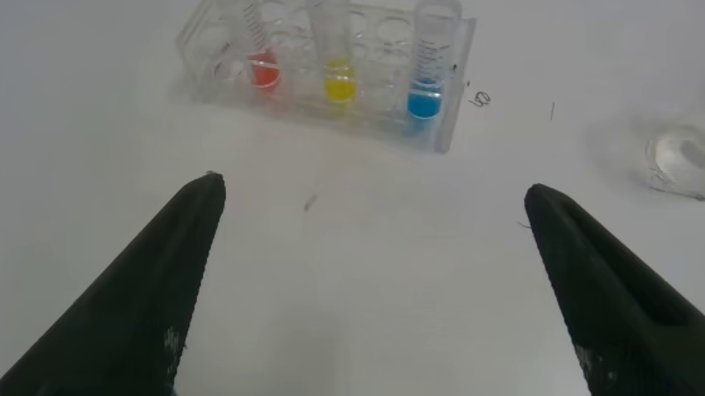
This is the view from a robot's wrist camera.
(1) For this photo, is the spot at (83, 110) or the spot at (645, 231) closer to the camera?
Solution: The spot at (645, 231).
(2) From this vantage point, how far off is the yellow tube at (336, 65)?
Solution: 0.326 m.
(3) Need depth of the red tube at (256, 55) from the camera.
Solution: 0.344 m.
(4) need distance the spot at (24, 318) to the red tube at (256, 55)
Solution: 0.285 m.
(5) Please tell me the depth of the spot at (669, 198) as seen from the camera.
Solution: 0.325 m.
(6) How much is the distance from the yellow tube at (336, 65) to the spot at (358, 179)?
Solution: 0.094 m.
